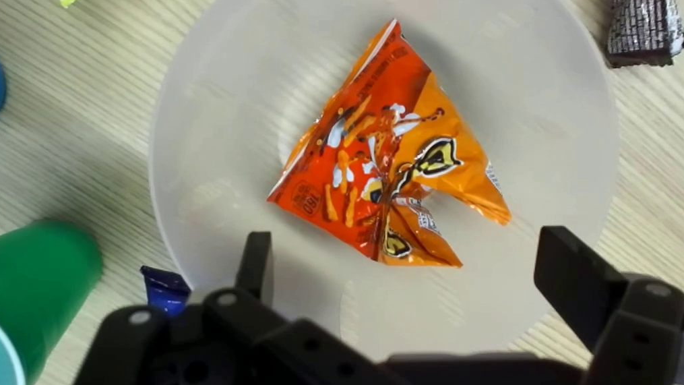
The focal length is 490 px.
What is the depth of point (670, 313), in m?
0.101
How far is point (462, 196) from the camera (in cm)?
23.8
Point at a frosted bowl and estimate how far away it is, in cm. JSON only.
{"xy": [214, 110], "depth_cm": 24.3}
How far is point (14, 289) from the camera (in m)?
0.225
